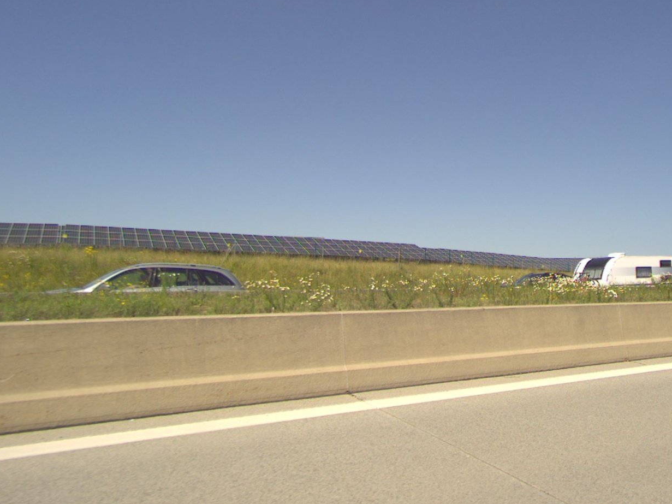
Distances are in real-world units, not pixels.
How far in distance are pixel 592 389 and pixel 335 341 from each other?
10.1ft

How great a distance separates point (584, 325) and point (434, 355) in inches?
114

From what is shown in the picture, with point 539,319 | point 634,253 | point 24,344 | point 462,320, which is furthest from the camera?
point 634,253

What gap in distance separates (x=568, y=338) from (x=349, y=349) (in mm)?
3765

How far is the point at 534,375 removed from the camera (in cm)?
679

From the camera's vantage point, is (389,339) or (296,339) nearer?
(296,339)

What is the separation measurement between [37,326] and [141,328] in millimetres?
855

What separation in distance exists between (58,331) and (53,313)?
36.8 inches

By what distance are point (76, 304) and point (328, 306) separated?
2921 millimetres

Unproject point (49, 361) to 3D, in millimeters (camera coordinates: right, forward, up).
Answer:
(-2550, 5126, -952)

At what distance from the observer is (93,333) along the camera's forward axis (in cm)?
534

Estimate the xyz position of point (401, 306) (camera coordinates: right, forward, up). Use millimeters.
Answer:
(848, 6806, -668)

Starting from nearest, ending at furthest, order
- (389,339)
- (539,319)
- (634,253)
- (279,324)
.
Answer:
(279,324) → (389,339) → (539,319) → (634,253)

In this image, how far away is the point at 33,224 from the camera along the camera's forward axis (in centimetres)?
4658

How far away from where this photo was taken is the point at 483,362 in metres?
7.11

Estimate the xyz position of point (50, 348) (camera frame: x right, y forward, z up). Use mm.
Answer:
(-2556, 5155, -843)

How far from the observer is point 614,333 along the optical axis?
8345 mm

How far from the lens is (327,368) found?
6.14 meters

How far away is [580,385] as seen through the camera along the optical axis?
6302 mm

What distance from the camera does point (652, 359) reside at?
7925mm

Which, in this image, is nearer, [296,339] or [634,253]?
[296,339]

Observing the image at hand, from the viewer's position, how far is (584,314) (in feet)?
26.6
